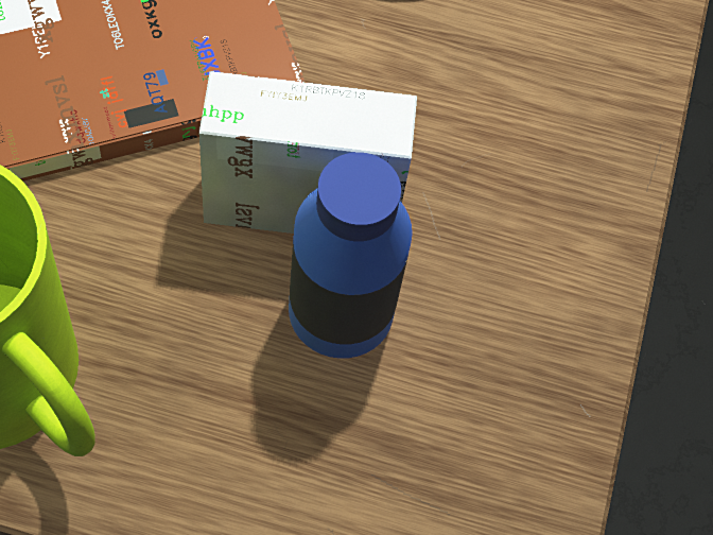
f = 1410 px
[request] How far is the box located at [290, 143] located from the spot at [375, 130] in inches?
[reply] 1.3
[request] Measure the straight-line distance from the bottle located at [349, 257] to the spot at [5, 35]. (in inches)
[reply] 8.6
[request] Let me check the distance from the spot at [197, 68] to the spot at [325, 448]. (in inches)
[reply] 7.2
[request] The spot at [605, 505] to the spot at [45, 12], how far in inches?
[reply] 13.0
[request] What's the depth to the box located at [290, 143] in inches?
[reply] 21.6
